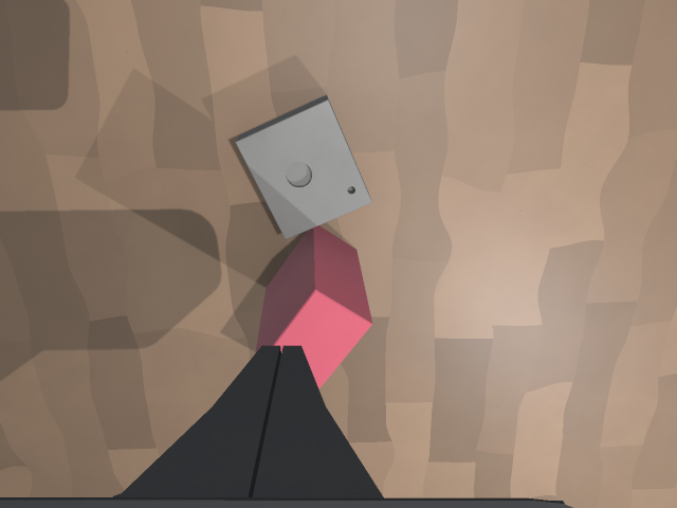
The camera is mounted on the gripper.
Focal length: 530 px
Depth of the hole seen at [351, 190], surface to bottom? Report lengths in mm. 8
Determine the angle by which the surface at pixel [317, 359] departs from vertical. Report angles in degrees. 90
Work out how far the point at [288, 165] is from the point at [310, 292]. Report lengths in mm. 104
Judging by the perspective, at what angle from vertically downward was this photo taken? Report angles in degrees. 23
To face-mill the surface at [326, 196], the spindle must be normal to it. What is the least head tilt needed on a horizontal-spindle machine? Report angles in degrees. 90
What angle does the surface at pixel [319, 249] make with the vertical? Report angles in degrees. 0
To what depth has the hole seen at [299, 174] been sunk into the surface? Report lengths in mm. 4
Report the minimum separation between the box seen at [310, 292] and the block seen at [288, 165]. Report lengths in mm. 4
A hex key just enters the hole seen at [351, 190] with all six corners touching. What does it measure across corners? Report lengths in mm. 6
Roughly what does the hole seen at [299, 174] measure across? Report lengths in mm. 19
